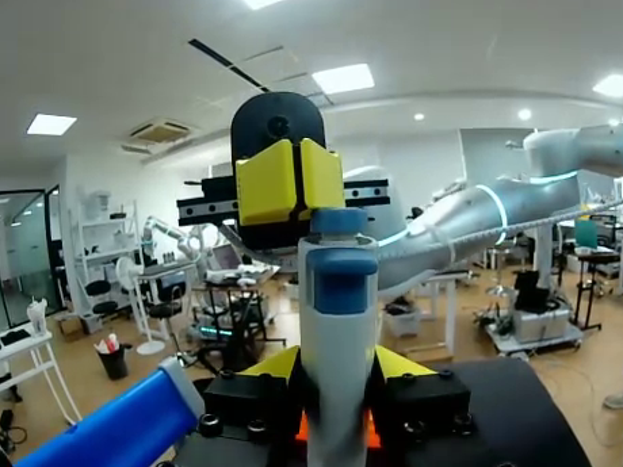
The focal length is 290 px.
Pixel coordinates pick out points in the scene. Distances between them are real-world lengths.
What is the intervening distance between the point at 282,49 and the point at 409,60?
1.262m

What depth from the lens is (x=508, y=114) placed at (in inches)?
135.94

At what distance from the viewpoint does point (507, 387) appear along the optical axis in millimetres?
450

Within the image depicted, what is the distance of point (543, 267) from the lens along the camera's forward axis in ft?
5.776

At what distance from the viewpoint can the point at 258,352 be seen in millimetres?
2382

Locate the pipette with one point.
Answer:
(340, 306)

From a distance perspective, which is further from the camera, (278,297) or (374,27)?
(278,297)

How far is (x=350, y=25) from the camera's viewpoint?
181.7 cm

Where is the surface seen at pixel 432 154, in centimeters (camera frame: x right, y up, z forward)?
(214.7, 142.5, 469.4)

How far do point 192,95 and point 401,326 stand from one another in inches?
125.02

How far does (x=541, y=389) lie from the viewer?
39.8 centimetres

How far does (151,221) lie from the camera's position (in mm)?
2428

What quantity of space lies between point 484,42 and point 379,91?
1553 millimetres

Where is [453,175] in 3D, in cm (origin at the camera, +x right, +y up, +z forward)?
(250.0, 105.6, 461.2)

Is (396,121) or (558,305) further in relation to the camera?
(396,121)

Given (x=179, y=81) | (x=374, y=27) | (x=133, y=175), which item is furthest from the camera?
(x=133, y=175)

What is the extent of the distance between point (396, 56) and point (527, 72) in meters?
1.615

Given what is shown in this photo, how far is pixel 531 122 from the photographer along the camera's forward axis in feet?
12.129
